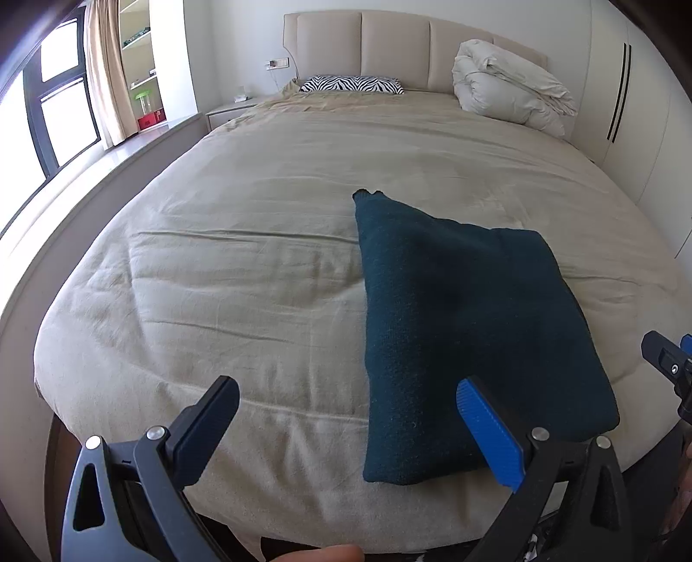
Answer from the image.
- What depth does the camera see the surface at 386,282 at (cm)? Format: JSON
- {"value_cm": 20}
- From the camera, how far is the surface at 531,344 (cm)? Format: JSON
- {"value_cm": 18}
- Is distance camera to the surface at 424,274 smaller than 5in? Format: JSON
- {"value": false}
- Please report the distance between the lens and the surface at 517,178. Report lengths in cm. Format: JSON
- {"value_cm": 48}
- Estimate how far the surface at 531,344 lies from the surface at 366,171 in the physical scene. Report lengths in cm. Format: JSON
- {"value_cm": 40}
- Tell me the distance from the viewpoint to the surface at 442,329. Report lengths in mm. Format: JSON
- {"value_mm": 180}
